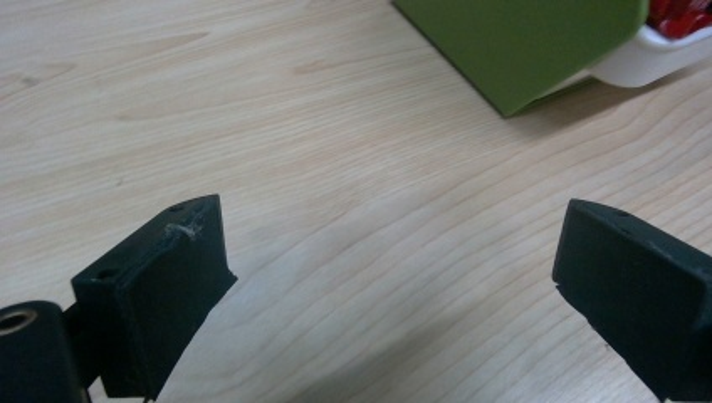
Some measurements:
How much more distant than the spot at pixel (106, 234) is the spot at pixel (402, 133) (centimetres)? 3.4
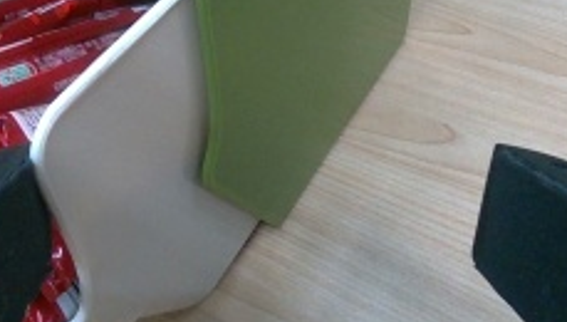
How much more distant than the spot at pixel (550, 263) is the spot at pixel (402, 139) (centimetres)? 13.8
